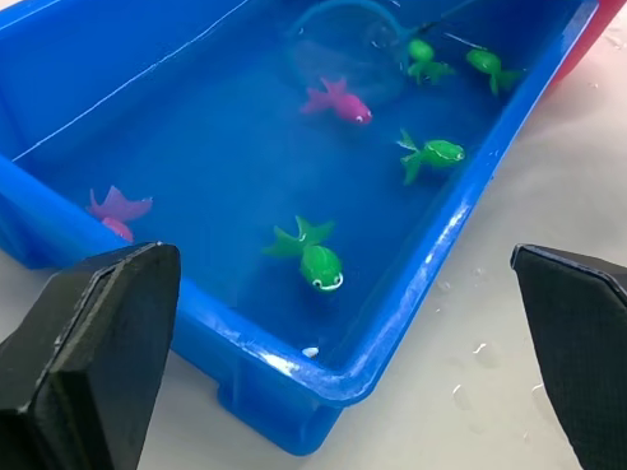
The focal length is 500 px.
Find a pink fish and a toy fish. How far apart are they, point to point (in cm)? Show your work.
Pink fish: pixel (348, 105), depth ≈ 28.5 cm
Toy fish: pixel (425, 69), depth ≈ 31.1 cm
Offset across the image ≈ 5.9 cm
Depth offset = 31.1 - 28.5 = 2.6 cm
Distance = sqrt(offset across the image^2 + depth offset^2) = sqrt(5.9^2 + 2.6^2) = 6.4 cm
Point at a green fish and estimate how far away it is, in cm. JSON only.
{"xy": [320, 266], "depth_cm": 22.2}
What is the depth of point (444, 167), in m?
0.27
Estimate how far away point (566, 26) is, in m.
0.28
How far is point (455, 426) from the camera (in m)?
0.23
